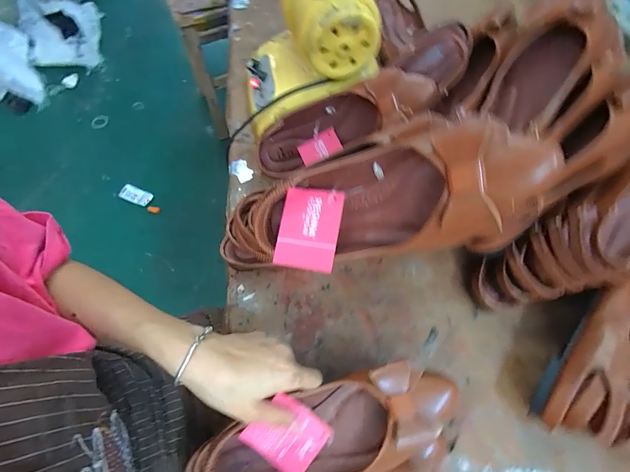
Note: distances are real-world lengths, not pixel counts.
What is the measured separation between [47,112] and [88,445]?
1.95 m

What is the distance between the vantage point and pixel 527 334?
0.43 m

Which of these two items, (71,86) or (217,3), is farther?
(71,86)

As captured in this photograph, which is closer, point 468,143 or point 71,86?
point 468,143

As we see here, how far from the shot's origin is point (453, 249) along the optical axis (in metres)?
0.47

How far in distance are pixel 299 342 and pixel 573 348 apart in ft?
0.97

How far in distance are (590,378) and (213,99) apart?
1361 millimetres

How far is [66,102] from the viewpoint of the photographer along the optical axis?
165.9 centimetres

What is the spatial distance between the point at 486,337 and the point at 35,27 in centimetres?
236.9

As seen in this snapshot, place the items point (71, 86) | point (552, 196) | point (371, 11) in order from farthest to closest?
point (71, 86) → point (371, 11) → point (552, 196)

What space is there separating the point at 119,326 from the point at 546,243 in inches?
17.68

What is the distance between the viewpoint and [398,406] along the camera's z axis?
309 millimetres

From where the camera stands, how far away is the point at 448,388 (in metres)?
0.33

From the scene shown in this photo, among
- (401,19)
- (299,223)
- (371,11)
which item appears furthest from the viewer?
(401,19)

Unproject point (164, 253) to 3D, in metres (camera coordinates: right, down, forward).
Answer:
(-0.540, 0.064, 1.229)

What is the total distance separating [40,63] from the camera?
174.1 centimetres

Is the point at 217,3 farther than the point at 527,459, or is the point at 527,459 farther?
the point at 217,3

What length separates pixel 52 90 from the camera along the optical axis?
164.7 centimetres

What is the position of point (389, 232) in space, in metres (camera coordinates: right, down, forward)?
(0.067, -0.003, 0.308)

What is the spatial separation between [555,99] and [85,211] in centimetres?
143.6

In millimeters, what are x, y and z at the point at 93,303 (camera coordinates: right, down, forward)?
(-208, 64, 320)

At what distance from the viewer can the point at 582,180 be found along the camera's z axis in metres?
0.36

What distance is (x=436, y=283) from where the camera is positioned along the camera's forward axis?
449 mm
